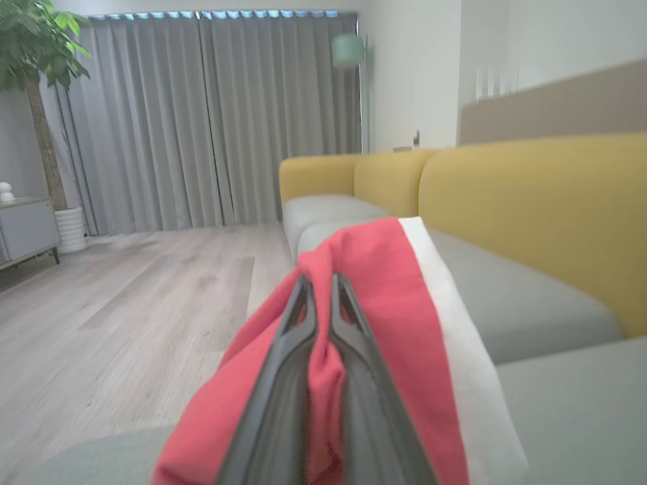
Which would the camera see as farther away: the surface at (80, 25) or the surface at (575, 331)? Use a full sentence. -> Checking the surface at (80, 25) against the surface at (575, 331), the farther from the camera turns out to be the surface at (80, 25).
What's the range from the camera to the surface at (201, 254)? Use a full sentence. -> The scene depth at the surface at (201, 254) is 8.1 feet.
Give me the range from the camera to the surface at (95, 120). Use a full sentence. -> The distance between the lens and the surface at (95, 120) is 10.3 feet.
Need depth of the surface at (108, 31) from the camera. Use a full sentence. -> The surface at (108, 31) appears at a camera distance of 9.9 feet.
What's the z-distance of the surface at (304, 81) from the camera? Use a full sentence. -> Measured from the camera, the surface at (304, 81) is 11.1 feet away.
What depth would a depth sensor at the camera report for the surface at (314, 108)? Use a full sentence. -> From where the picture was taken, the surface at (314, 108) is about 11.3 feet away.
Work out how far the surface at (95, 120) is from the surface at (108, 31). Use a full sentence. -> The actual distance between the surface at (95, 120) and the surface at (108, 31) is close to 2.7 feet.
